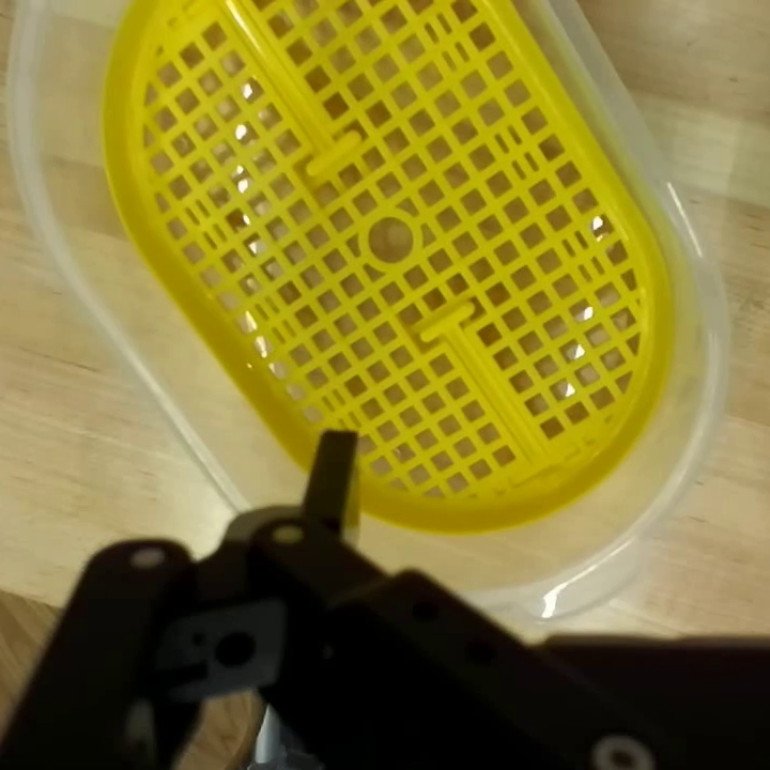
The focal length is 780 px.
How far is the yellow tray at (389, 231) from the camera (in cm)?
29.2
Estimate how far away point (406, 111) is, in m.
0.277
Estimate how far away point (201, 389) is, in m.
0.333
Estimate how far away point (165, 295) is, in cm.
32.3
